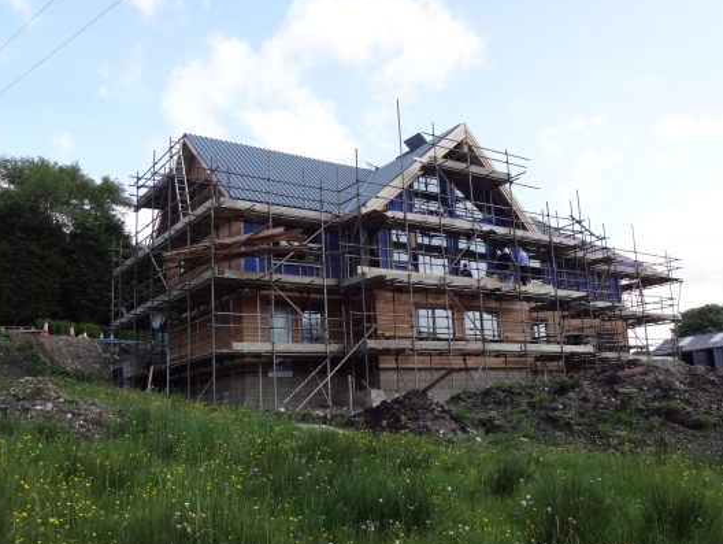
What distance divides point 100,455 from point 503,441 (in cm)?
819

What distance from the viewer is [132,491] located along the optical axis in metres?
7.09

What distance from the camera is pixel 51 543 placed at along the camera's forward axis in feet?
16.9

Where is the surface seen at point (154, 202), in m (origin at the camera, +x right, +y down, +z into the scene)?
(-7.87, -2.65, 27.51)

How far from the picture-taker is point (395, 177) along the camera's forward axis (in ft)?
83.5

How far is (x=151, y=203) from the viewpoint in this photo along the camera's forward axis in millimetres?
27638

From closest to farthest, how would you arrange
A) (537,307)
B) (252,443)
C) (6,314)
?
(252,443), (537,307), (6,314)

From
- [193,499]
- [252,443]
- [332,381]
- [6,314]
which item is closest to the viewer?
[193,499]

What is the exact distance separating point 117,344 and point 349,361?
12.0m

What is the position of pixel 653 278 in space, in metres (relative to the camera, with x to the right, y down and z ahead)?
(14.24, 0.33, 34.44)

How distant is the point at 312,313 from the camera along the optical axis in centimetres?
2392

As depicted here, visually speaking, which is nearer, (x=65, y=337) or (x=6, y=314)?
(x=65, y=337)

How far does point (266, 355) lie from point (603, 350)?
17.0m

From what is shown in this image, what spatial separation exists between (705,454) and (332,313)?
570 inches

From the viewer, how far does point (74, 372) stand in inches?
980

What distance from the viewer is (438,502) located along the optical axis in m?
7.31

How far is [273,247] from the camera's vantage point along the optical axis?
73.5ft

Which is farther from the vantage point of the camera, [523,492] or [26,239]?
[26,239]

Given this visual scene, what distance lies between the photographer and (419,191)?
2556cm

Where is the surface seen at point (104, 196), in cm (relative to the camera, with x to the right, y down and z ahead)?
(-1537, -450, 4348)

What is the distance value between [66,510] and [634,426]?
12567mm

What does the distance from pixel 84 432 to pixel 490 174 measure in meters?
20.7

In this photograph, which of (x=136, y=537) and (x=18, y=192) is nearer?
(x=136, y=537)
